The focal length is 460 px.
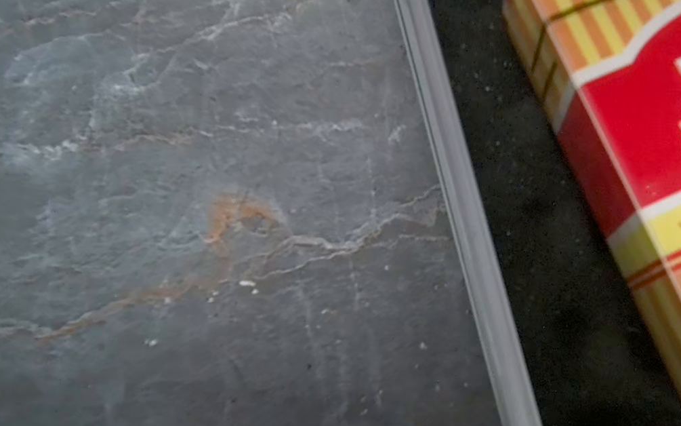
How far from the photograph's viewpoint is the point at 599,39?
0.090 metres

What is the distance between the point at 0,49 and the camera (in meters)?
0.164

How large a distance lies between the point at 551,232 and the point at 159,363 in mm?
100

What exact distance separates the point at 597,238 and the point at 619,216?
0.019 meters

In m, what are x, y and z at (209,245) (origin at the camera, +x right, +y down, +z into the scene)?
(-0.032, 0.008, 0.128)

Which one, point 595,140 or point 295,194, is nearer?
point 595,140

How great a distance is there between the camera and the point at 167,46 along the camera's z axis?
0.152 meters

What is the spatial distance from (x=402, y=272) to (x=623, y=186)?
0.181ft

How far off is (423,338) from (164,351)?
0.063 m

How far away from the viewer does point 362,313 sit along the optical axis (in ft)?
0.368

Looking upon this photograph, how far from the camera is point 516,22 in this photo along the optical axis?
111 mm

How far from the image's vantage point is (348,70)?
13.6cm

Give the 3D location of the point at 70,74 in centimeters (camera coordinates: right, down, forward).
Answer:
(-7.3, -3.6, 15.6)

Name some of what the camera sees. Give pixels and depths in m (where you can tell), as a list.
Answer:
- grey table [81, 209]: 0.140 m
- silver case [469, 252]

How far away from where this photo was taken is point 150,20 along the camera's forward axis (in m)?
0.157

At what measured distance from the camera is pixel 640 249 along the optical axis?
8.0 cm

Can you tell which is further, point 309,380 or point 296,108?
point 296,108
